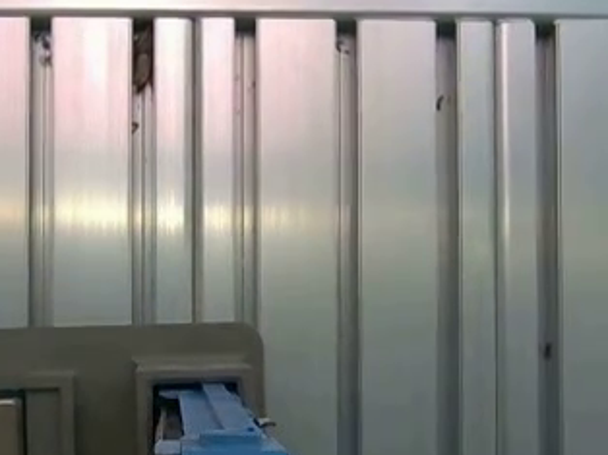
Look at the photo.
(1) Compute the depth of pixel (x=117, y=111) in camera coordinates.
a. 29.8 centimeters
b. 58.5 centimeters
Solution: a
(2) Which is more close to camera, pixel (x=324, y=312) or pixel (x=35, y=444)?
a. pixel (x=35, y=444)
b. pixel (x=324, y=312)
Solution: a
(3) So how far away from us is pixel (x=324, y=275) in this picture?
a. 14.2 centimeters
b. 30.6 centimeters
Solution: b
(4) Work out how far pixel (x=256, y=320) is from pixel (x=318, y=448).
a. 8.4 centimeters
b. 5.5 centimeters
Solution: b
(5) I need to know: is pixel (x=318, y=448) over 10 centimeters from the camera?
a. No
b. Yes
Solution: b
(6) How far does the camera sit from pixel (x=159, y=345)?
a. 28.1 centimeters
b. 39.5 centimeters
Solution: a
